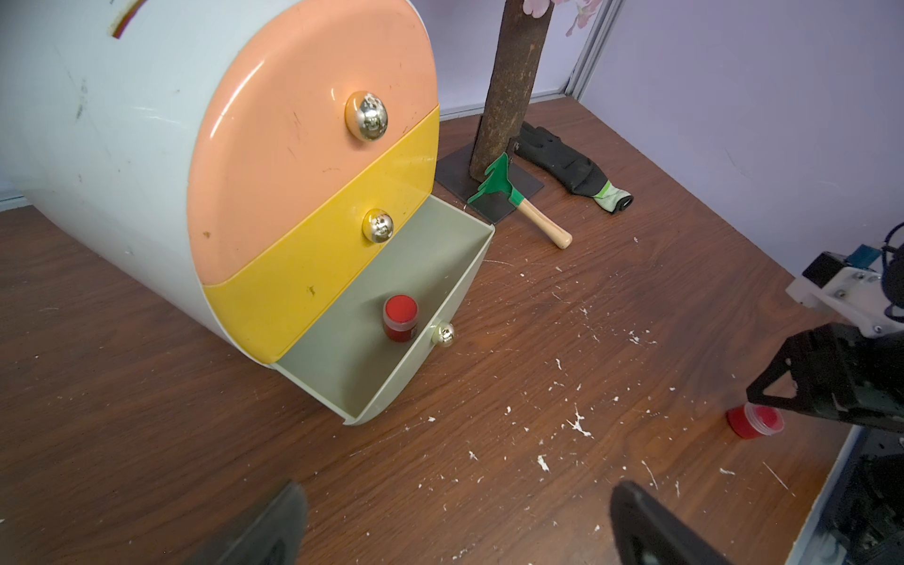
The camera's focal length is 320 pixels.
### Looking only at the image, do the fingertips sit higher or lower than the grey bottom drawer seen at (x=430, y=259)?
Lower

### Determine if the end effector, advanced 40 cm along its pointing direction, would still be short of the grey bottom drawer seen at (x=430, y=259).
No

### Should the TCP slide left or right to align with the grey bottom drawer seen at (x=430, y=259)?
left

